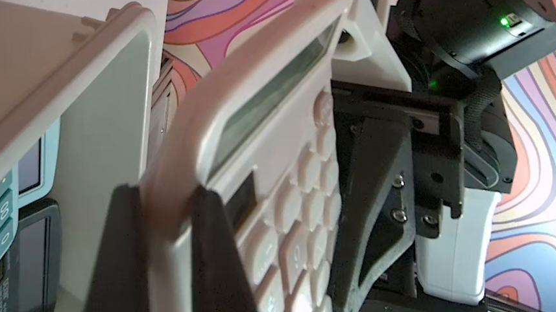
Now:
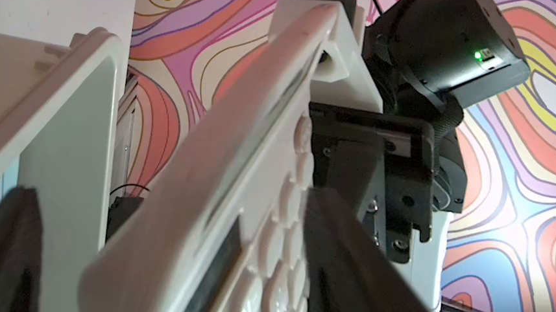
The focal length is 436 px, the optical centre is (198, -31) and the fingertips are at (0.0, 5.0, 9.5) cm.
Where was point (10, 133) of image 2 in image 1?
[48, 96]
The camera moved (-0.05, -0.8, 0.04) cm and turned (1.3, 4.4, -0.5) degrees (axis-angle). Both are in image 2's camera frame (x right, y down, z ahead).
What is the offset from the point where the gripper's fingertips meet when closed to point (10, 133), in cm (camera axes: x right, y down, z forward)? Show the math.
Match in image 1: (48, 96)
Lens distortion: small, but non-square pixels can throw off triangulation
Depth by eye ≈ 16.2 cm
Right of the camera ≈ -7.0 cm
Down from the camera ≈ 5.7 cm
From the fingertips = (right, down, depth) - fingertips = (-7.0, 5.7, 16.2) - (0.0, 5.0, 9.5) = (-7.0, 0.7, 6.7) cm
Between the fingers? no
